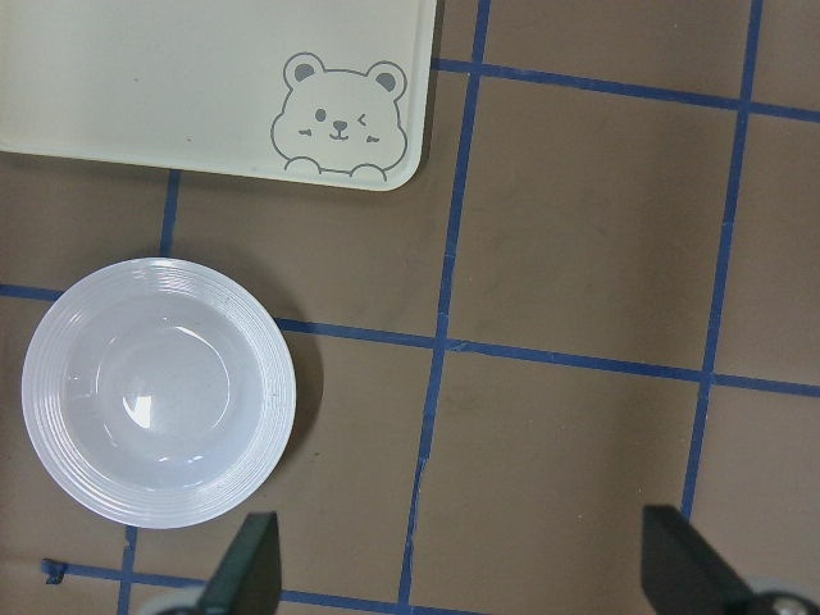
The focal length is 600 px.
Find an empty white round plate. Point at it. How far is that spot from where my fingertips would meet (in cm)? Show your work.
Where the fingertips would meet: pixel (456, 522), depth ≈ 16.0 cm
Empty white round plate: pixel (158, 393), depth ≈ 50.8 cm
Ahead = object depth − fingertip depth = 50.8 − 16.0 = 34.8 cm
Right of the fingertips ≈ -22.9 cm
Down from the fingertips ≈ 1.6 cm
Straight-line distance = √(ahead² + right² + down²) = √(34.8² + (-22.9)² + 1.6²) = 41.7 cm
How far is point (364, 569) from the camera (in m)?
0.522
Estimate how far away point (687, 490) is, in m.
0.523
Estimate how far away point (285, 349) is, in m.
0.483
